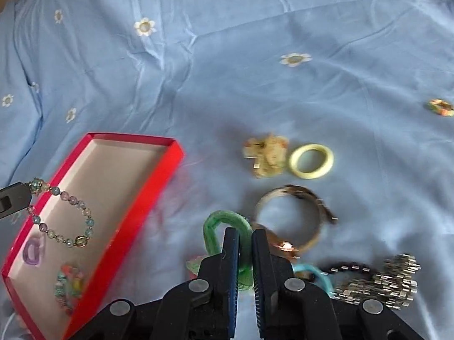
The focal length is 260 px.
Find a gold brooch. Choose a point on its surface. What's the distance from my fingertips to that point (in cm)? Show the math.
Where the fingertips would meet: at (244, 239), depth: about 12.9 cm
Gold brooch: at (266, 154), depth: about 23.1 cm
Forward = object depth - fingertip depth = 23.1 - 12.9 = 10.2 cm
Right of the fingertips: about 2.1 cm
Down from the fingertips: about -4.9 cm
Distance = sqrt(forward^2 + right^2 + down^2) = sqrt(10.2^2 + 2.1^2 + (-4.9)^2) = 11.5 cm
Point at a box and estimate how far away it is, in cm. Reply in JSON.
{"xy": [133, 138], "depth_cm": 32.7}
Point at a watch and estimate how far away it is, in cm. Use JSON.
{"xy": [295, 217], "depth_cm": 20.2}
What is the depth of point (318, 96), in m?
0.280
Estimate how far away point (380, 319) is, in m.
0.060
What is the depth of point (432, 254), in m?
0.136
